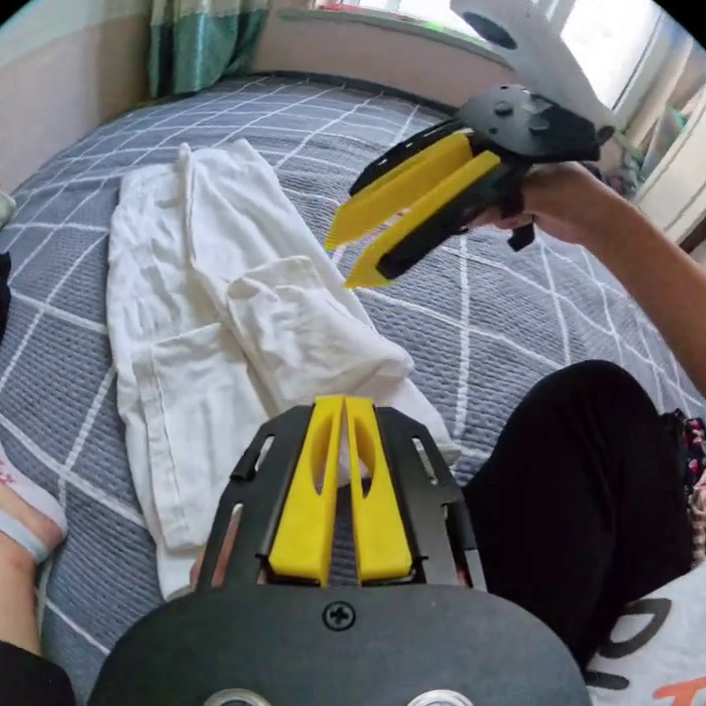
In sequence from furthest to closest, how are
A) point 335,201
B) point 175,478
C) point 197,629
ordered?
point 335,201, point 175,478, point 197,629

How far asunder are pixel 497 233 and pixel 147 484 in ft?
2.325

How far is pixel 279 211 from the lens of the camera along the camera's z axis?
1.381 feet

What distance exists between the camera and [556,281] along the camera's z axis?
19.69 inches

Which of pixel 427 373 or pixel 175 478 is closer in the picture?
pixel 175 478

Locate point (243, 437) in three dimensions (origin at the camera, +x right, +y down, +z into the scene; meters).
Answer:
(-0.103, 0.076, 0.241)

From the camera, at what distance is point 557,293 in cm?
47.8

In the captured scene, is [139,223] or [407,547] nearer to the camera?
[407,547]

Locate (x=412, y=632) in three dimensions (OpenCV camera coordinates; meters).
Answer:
(0.012, 0.052, 0.035)

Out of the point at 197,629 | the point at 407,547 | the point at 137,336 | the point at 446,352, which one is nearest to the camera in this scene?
the point at 197,629

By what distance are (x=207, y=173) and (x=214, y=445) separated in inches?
20.73

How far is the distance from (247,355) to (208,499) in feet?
0.491

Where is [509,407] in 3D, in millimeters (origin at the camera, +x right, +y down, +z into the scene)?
(201, 63, 324)

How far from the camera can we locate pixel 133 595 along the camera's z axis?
5.86 inches

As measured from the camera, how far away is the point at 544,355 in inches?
15.14

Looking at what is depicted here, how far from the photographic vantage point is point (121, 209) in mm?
355

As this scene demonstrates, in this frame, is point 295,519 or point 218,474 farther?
point 218,474

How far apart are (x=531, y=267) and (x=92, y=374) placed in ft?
2.412

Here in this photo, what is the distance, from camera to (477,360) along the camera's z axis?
1.157 ft

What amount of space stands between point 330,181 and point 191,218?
10.44 inches

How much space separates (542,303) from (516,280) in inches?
2.42

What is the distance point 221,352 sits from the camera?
28.1 cm

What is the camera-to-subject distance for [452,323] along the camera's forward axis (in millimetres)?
375
